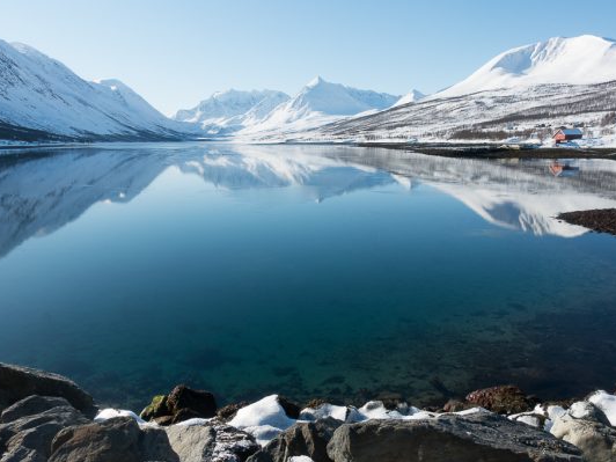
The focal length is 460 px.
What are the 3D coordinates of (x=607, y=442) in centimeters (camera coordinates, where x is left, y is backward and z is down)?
(-397, -605, 281)

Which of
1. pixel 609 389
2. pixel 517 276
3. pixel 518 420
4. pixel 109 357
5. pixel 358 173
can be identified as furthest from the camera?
pixel 358 173

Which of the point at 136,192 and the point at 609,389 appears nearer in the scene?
the point at 609,389

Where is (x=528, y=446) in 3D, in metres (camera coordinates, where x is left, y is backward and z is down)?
(-2.67, -5.54, 2.61)

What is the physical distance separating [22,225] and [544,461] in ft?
98.4

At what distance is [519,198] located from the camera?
35.0m

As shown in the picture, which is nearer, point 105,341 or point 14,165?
point 105,341

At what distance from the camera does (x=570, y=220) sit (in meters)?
26.8

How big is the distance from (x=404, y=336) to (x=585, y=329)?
17.1ft

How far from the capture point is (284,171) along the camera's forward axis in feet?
202

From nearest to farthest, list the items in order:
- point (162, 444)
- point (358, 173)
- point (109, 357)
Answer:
point (162, 444)
point (109, 357)
point (358, 173)

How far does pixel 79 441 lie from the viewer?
223 inches

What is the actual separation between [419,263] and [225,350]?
411 inches

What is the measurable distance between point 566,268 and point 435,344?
377 inches

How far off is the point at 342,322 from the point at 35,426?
8958 millimetres

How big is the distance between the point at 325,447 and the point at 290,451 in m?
0.47

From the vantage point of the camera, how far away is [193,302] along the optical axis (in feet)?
50.5

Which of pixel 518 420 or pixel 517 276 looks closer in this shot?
pixel 518 420

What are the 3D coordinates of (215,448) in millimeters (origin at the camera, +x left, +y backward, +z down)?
(1248, -6222, 2954)

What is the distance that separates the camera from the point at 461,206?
3351cm

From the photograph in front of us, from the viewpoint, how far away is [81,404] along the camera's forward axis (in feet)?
26.3

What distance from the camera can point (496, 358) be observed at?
11573 mm

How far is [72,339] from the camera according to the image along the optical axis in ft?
42.2
